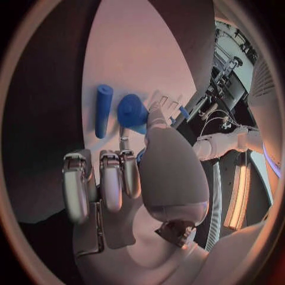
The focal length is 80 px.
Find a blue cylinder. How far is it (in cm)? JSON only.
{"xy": [104, 109], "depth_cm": 6.5}
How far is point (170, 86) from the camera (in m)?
0.13
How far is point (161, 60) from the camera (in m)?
0.08
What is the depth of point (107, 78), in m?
0.06
